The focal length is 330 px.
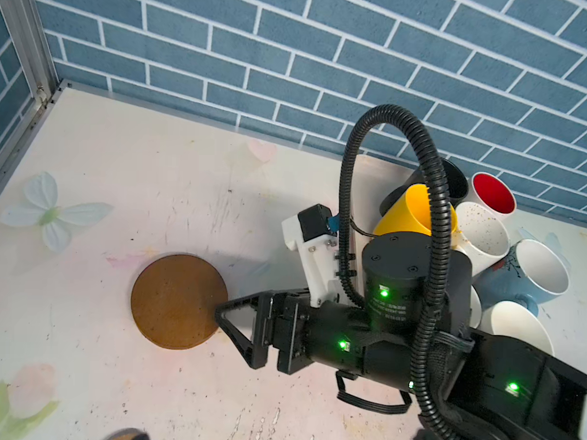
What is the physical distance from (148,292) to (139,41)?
1.184 ft

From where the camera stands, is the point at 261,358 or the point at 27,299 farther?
the point at 27,299

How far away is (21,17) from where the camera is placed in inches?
18.49

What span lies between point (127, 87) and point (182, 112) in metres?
0.096

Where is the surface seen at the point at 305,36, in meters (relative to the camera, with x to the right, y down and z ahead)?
(0.015, -0.245, 0.506)

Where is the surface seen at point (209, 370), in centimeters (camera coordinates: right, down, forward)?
(-9.5, 15.9, 35.3)

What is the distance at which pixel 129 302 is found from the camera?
0.367m

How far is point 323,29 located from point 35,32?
1.374 ft

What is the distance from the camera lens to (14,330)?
0.315 m

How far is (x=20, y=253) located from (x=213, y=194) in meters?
0.241

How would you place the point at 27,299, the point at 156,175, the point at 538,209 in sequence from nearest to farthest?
the point at 27,299 < the point at 156,175 < the point at 538,209

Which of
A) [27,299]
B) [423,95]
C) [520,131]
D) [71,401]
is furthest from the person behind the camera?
[520,131]

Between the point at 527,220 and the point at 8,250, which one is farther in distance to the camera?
the point at 527,220

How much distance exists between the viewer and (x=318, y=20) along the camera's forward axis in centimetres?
49.1

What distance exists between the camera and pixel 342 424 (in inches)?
14.29

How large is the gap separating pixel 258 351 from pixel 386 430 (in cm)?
21.7

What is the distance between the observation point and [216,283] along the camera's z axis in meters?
0.407

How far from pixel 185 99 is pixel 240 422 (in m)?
0.484

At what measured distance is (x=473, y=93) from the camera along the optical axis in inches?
22.45

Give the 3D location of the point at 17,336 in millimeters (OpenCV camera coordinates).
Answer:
(-281, 111, 313)

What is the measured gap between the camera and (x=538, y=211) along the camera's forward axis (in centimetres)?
77.8

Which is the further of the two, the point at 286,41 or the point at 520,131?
the point at 520,131

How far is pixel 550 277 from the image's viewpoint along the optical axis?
470mm
